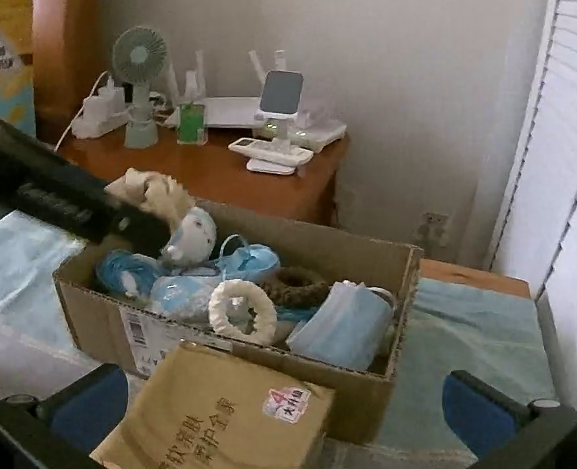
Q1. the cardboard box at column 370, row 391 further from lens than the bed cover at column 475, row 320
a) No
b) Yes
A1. a)

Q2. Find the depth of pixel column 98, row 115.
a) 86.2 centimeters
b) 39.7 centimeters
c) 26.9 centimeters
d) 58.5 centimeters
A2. a)

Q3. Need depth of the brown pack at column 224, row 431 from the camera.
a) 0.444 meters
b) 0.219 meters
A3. b)

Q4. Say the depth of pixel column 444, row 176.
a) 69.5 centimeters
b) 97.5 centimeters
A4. b)

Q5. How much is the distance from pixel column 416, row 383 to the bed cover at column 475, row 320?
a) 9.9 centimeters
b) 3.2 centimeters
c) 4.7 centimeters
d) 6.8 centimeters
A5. a)

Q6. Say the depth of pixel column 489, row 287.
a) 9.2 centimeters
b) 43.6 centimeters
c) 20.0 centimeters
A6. b)

